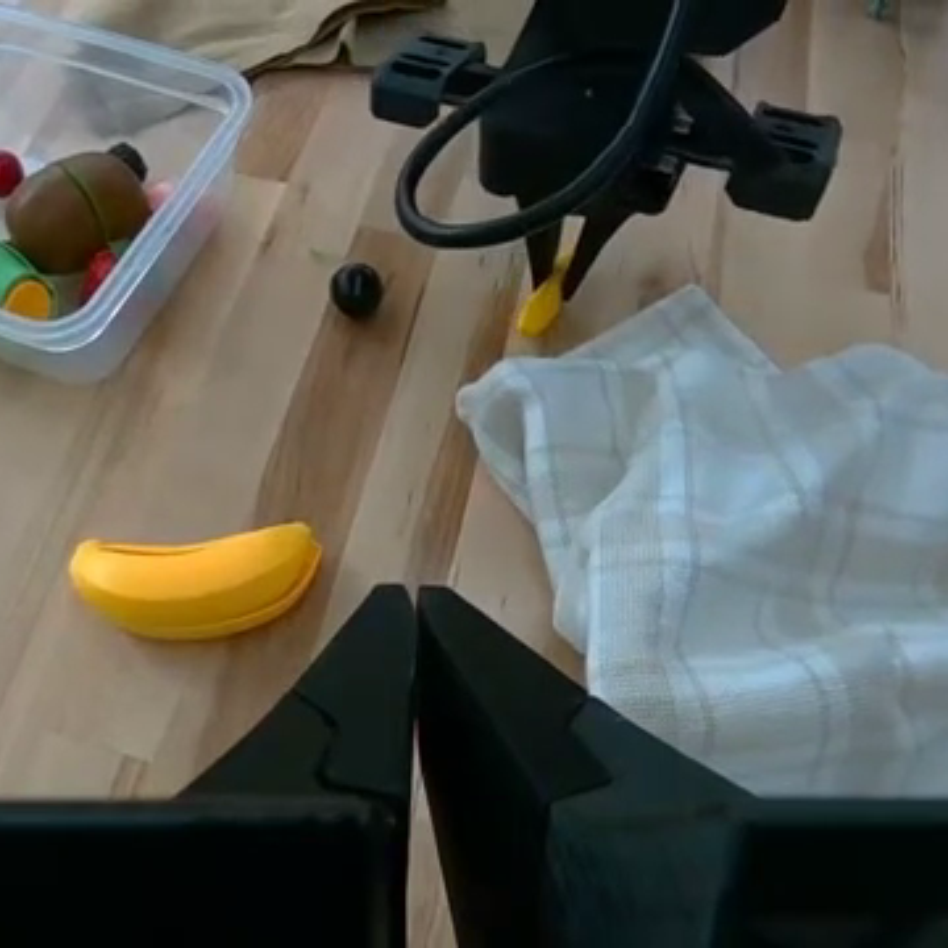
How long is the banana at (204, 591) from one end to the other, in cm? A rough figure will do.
I'd say 9 cm.
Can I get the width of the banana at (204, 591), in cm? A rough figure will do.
It's about 3 cm across.
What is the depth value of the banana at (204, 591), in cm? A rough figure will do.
It's roughly 32 cm from the lens.
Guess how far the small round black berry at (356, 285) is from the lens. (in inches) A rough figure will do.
About 16 in.
